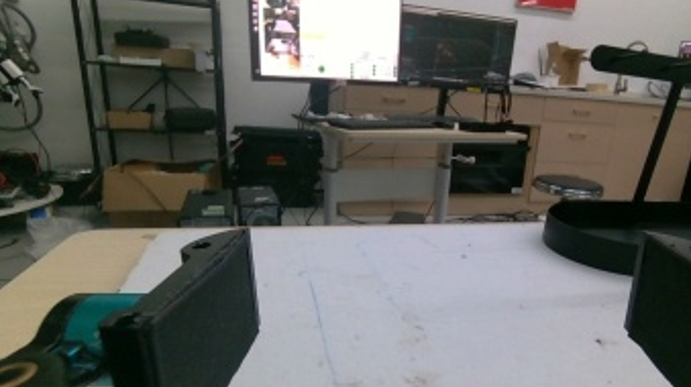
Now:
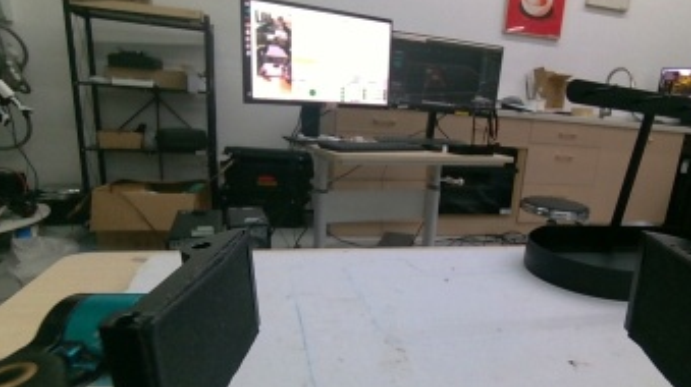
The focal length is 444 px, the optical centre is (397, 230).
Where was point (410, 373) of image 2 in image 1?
[430, 352]
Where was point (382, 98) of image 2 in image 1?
[392, 75]
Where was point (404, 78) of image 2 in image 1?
[415, 53]
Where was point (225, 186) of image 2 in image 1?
[234, 166]
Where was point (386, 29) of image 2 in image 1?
[396, 2]
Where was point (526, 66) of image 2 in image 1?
[540, 40]
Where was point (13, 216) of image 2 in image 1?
[27, 197]
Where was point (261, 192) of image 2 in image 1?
[271, 172]
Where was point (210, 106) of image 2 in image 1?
[219, 85]
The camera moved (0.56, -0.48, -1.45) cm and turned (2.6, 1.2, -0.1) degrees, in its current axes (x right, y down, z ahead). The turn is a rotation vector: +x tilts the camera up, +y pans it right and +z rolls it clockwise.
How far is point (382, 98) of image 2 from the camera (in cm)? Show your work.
In image 1: (392, 75)
Lens distortion: small
Without the rotation = (392, 75) rotated by (-2.6, -1.2, 0.1) degrees = (383, 97)
Shift in x = 383 - 382 = 1 px, too small to triangulate
Estimated depth ≈ 191.8 cm
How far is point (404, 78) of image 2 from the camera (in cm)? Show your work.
In image 1: (415, 53)
Lens distortion: small
Without the rotation = (415, 53) rotated by (-2.6, -1.2, 0.1) degrees = (406, 76)
Shift in x = 406 - 404 = 2 px, too small to triangulate
Estimated depth ≈ 197.8 cm
